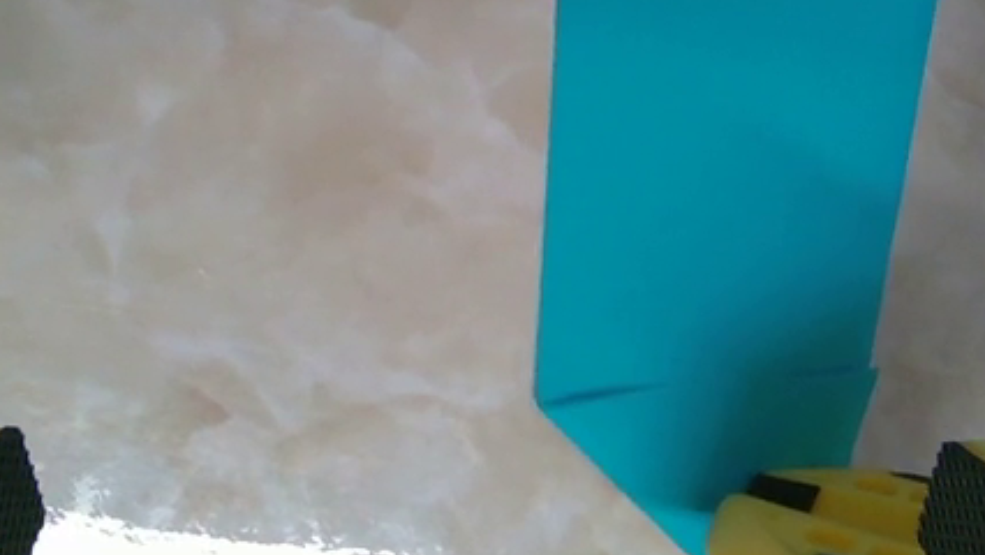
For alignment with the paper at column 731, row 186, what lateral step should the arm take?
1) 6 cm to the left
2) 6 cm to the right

2

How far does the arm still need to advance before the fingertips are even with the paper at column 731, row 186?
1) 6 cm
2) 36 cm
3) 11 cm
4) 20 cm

3

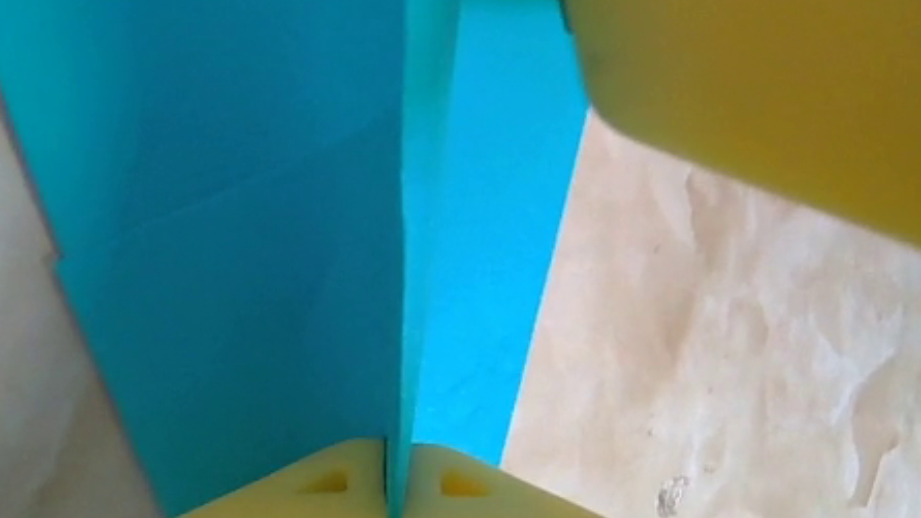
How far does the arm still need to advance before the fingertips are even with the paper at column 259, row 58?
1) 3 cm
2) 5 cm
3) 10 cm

1

